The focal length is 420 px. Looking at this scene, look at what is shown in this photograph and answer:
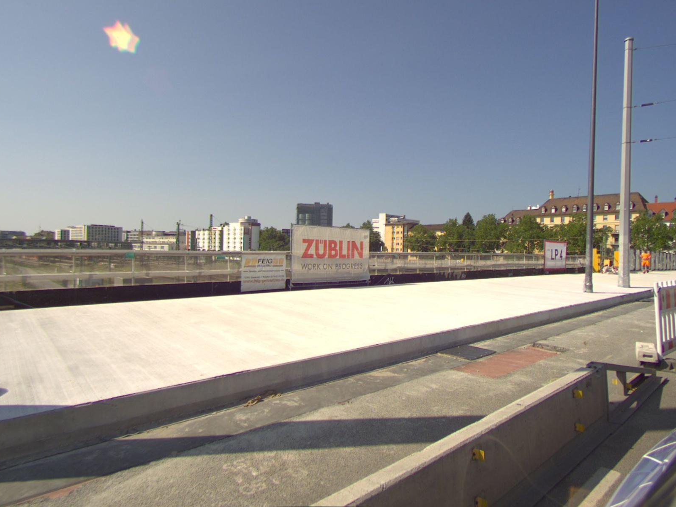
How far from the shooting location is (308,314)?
797 cm

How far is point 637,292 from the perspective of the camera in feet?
49.3

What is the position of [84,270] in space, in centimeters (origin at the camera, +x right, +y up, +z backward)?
(-541, -34, -872)

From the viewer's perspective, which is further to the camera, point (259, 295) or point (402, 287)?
point (402, 287)

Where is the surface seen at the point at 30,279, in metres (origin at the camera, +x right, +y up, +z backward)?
(-6.15, -0.50, -8.14)

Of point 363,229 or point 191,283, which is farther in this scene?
point 363,229

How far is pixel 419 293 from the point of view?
12.1 m

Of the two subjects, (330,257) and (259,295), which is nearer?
(259,295)

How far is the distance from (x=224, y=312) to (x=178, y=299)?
5.75 ft

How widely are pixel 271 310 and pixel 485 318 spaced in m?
4.18

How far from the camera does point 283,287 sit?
12253mm

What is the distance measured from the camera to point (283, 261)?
12305mm

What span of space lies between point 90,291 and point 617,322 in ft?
37.2

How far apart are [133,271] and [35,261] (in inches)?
74.9

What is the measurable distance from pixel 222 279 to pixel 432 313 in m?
5.53

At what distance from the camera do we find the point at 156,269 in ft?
32.0

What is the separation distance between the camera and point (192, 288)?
10.4m

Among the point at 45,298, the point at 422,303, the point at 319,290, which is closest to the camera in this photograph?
the point at 45,298

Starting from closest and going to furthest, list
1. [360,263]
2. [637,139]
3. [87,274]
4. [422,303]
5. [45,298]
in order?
[45,298]
[87,274]
[422,303]
[360,263]
[637,139]

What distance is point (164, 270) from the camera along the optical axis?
9965 millimetres

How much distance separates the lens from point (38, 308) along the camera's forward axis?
8.16 meters

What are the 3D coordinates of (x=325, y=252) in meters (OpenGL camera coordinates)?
(-0.40, 0.03, -13.27)

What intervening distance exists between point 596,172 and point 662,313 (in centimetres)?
1036
